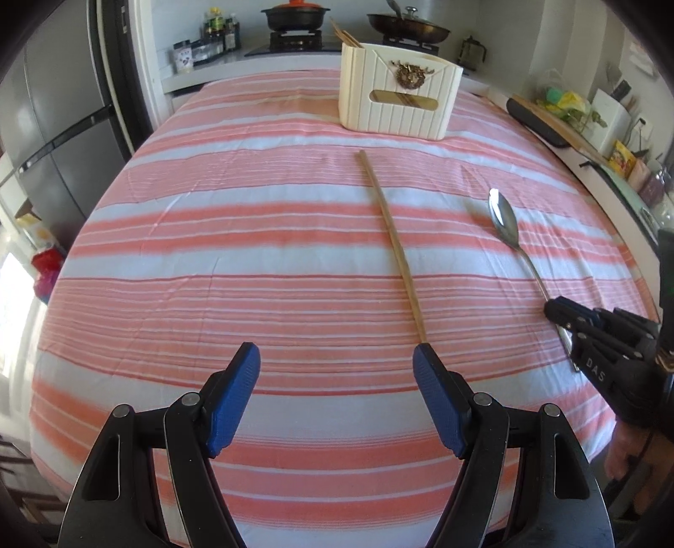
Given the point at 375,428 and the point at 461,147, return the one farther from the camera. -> the point at 461,147
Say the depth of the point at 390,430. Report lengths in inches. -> approx. 5.0 inches
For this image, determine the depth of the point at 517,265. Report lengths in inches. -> approx. 8.0 inches
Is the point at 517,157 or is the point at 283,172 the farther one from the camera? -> the point at 517,157
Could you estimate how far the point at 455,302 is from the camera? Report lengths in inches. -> approx. 7.0 inches
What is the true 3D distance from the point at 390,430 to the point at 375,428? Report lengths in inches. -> approx. 0.4 inches
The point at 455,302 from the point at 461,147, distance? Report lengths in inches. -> approx. 11.1 inches
